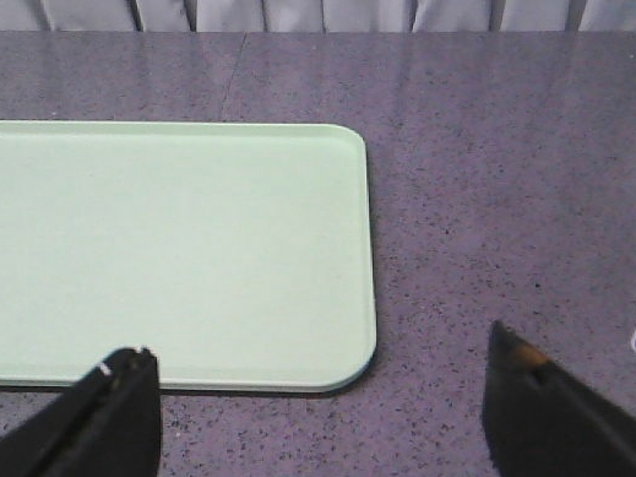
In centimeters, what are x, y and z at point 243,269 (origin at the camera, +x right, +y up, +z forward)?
(-4.9, -2.0, 39.5)

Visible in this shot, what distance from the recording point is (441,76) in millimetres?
613

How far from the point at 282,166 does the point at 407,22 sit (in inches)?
13.05

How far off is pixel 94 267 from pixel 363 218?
7.24 inches

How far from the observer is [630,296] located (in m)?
0.379

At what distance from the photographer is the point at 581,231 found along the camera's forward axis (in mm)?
427

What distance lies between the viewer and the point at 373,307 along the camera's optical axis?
0.354 metres

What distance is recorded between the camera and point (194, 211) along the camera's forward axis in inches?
17.18

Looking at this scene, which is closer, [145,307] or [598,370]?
[598,370]

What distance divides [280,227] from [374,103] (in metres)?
0.205

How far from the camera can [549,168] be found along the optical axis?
0.485m

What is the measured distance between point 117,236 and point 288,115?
8.30 inches

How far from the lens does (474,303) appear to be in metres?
0.375

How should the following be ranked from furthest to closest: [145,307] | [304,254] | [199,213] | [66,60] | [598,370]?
1. [66,60]
2. [199,213]
3. [304,254]
4. [145,307]
5. [598,370]

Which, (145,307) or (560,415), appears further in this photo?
(145,307)

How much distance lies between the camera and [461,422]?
1.026 feet

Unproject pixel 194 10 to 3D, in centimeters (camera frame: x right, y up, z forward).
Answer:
(-14.8, 27.3, 71.5)

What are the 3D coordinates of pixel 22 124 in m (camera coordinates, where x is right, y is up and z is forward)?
(-0.257, 0.099, 0.521)

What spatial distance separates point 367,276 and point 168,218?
0.496ft

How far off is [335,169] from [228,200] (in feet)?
0.297

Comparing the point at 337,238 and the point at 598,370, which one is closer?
the point at 598,370

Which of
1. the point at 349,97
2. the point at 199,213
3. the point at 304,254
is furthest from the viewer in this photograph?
the point at 349,97

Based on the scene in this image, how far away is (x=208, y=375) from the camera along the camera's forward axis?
0.331 meters
